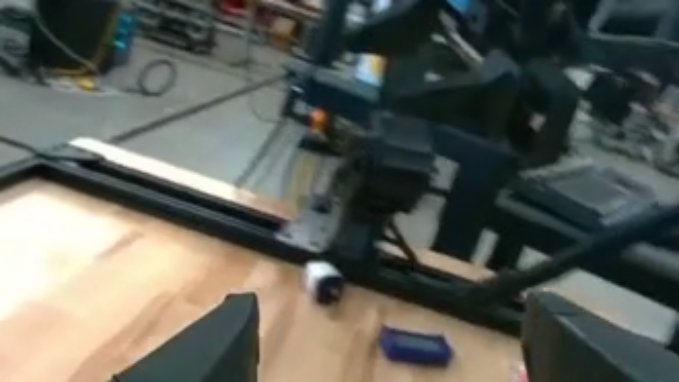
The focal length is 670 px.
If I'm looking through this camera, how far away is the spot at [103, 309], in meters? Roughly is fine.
The estimated depth of the spot at [103, 309] from the camera is 0.53 meters.
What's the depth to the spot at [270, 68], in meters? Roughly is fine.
The spot at [270, 68] sits 5.29 meters from the camera.
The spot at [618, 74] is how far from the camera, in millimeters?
Looking through the camera, the spot at [618, 74] is about 459 millimeters away.
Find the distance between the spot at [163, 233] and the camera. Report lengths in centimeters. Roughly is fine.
From the viewpoint of this photo, the spot at [163, 233] is 70 centimeters away.
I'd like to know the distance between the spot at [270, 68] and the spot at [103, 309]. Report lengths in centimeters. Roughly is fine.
The real-world distance between the spot at [270, 68] and the spot at [103, 309] is approximately 489 centimeters.
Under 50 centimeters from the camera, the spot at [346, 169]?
No.
